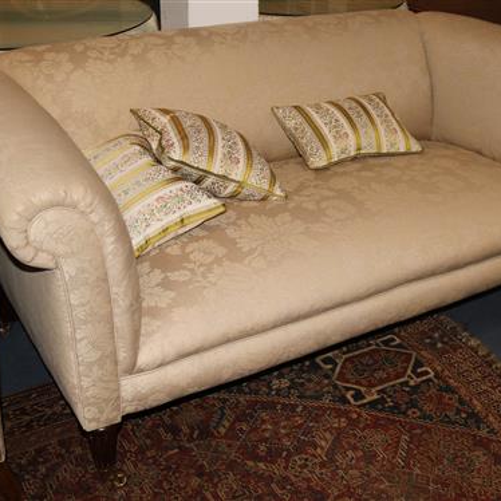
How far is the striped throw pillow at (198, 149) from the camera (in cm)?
193.5
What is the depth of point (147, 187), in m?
1.764
